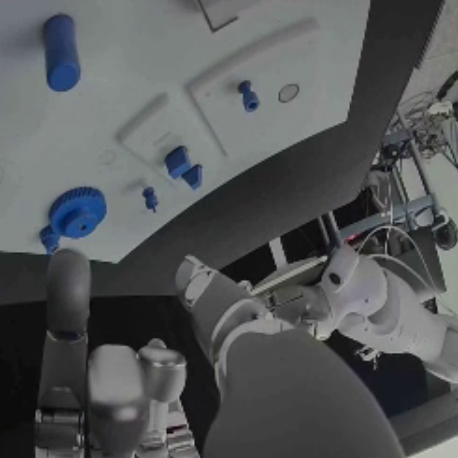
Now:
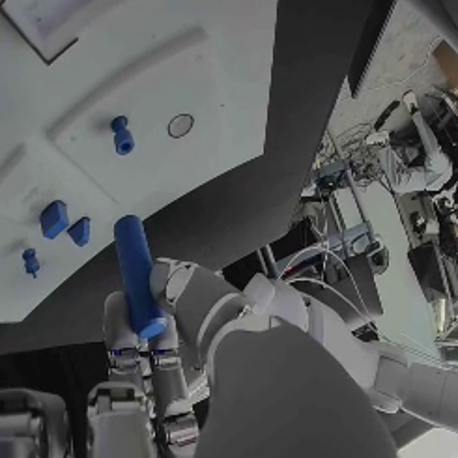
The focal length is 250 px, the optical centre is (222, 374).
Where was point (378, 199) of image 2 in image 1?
[442, 171]
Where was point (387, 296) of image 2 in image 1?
[450, 275]
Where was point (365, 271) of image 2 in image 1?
[430, 246]
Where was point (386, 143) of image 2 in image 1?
[449, 113]
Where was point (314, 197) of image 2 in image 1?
[379, 166]
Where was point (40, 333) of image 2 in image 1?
[125, 278]
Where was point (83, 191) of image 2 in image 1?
[203, 141]
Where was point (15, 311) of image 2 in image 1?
[115, 251]
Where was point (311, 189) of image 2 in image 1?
[376, 158]
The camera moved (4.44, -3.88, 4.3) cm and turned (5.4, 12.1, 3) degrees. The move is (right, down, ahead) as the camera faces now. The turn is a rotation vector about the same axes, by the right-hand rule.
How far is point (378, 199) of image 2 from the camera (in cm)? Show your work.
Same point in image 1: (442, 171)
Lens distortion: too large to triangulate
Estimated depth ≈ 257.5 cm
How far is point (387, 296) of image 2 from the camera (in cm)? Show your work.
Same point in image 1: (450, 275)
Lens distortion: too large to triangulate
Estimated depth ≈ 279.5 cm
